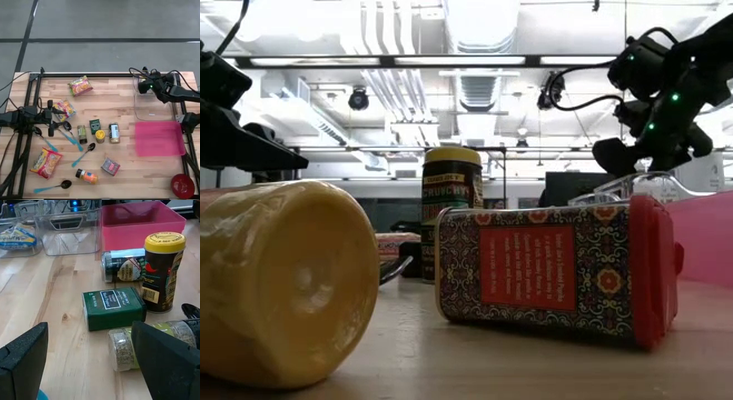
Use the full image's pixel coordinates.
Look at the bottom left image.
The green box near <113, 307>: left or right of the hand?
Right
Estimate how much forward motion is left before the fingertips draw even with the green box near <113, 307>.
14.1 cm
